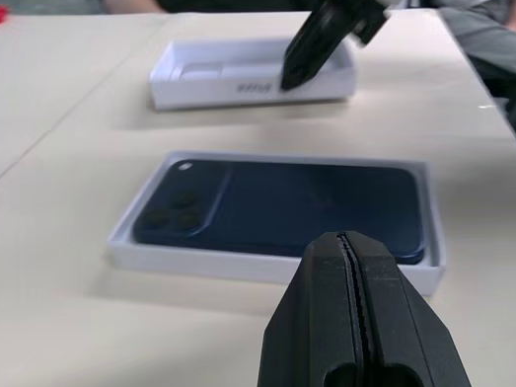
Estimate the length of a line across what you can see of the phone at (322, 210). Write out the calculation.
Actual span ≈ 14.9 cm
Opposite edges: (149, 199), (420, 217)
Span in pixels = √((420 - 149)² + (217 - 199)²) = 272 px
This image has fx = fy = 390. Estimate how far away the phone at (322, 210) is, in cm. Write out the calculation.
Distance from the camera = focal length · actual span / span in pixels = 390 · 14.9 / 272 = 21.4 cm
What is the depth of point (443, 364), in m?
0.060
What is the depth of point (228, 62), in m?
0.385
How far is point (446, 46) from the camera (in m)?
0.441
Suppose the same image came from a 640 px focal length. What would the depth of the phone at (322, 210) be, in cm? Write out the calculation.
Distance from the camera = focal length · actual span / span in pixels = 640 · 14.9 / 272 = 35.1 cm
